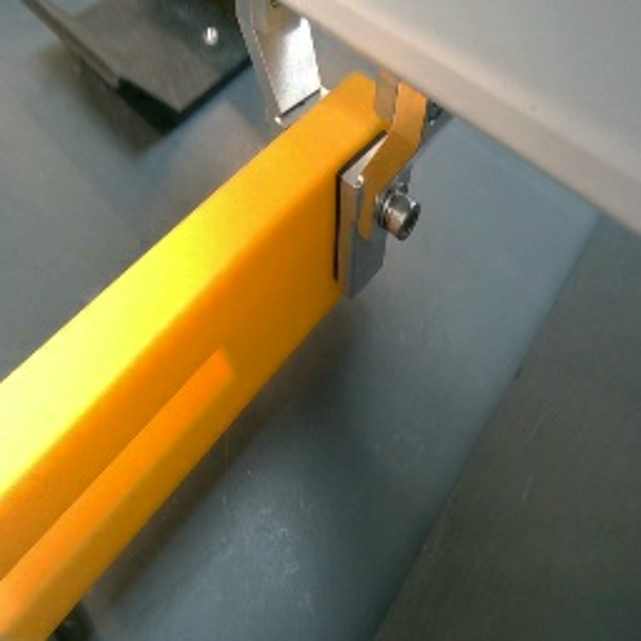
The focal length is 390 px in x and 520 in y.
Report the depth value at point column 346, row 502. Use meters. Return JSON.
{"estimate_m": 0.145}
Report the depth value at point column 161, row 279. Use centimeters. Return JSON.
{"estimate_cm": 10.8}
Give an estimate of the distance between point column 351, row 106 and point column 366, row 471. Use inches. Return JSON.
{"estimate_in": 3.9}
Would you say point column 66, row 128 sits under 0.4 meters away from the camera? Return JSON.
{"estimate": true}
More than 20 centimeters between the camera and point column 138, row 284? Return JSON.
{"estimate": false}
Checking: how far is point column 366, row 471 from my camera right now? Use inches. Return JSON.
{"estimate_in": 5.9}
